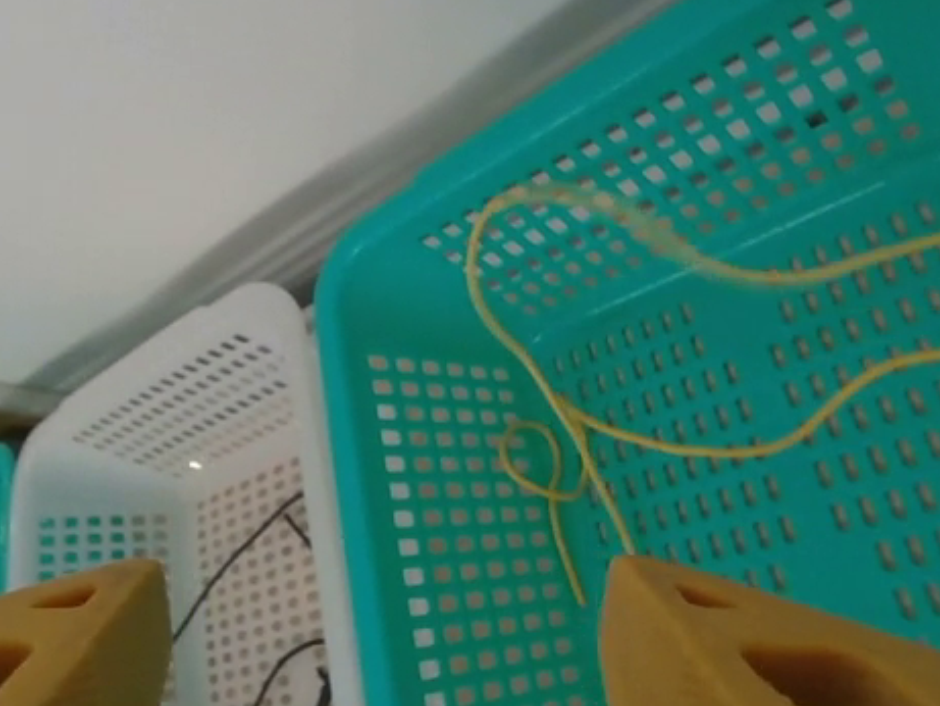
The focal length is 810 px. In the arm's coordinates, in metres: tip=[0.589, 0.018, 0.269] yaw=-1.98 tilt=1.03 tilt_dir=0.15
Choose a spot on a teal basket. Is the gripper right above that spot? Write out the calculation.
Teal basket: pixel (830, 105)
Spot straight below the gripper: (877, 593)
Gap right in the image ~ 0.025 m, after correcting for the viewing angle (in raw pixels, the point is left of the landing spot)
Gap up in the image ~ 0.153 m
Image right, in the arm's axes = (cos(yaw), sin(yaw)) = (cos(-1.98), sin(-1.98)) = (-0.398, -0.917)
Image up, in the arm's axes = (-sin(yaw), cos(yaw)) = (0.917, -0.398)
Move = gap right * image right + gap up * image up = 0.025 * (-0.398, -0.917) + 0.153 * (0.917, -0.398) = (0.130, -0.084) m
New position = tip + move = (0.589, 0.018) + (0.130, -0.084) = (0.719, -0.066) m
Length of the move = sqrt(0.130**2 + (-0.084)**2) = 0.155 m
Lined up (within 0.02 m)? 0.155 >= 0.02, so no
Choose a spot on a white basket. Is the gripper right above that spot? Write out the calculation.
White basket: pixel (178, 447)
Spot straight below the gripper: (877, 593)
Gap right in the image ~ -0.352 m
Gap up in the image ~ 0.084 m
Image right, in the arm's axes = (cos(yaw), sin(yaw)) = (cos(-1.98), sin(-1.98)) = (-0.398, -0.917)
Image up, in the arm's axes = (-sin(yaw), cos(yaw)) = (0.917, -0.398)
Move = gap right * image right + gap up * image up = -0.352 * (-0.398, -0.917) + 0.084 * (0.917, -0.398) = (0.217, 0.289) m
New position = tip + move = (0.589, 0.018) + (0.217, 0.289) = (0.806, 0.307) m
Length of the move = sqrt(0.217**2 + 0.289**2) = 0.361 m
Lined up (within 0.02 m)? 0.361 >= 0.02, so no
